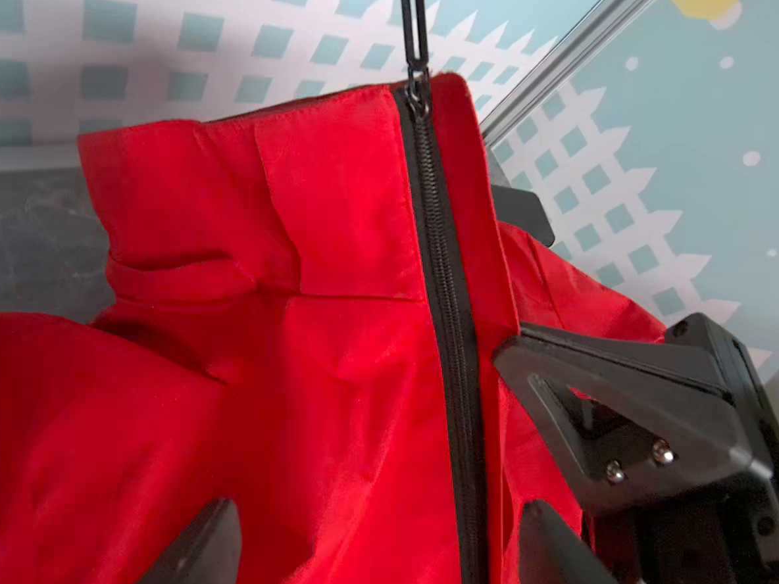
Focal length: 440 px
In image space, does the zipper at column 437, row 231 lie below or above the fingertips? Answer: above
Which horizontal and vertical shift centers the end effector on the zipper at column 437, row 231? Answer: 2.4 cm to the right; 2.7 cm up
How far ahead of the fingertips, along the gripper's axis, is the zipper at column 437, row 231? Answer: about 9.5 cm
